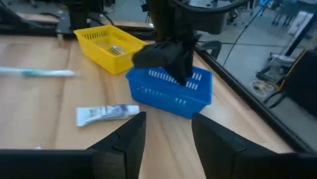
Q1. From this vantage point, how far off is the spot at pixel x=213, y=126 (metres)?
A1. 0.082

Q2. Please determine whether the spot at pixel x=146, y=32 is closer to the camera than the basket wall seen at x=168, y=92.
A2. No

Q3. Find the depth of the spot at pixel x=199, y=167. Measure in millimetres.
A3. 233

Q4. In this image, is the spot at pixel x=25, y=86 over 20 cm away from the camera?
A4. Yes

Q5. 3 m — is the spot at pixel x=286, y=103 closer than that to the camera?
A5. Yes

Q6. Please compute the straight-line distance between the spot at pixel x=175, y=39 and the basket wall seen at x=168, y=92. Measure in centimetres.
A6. 8.5

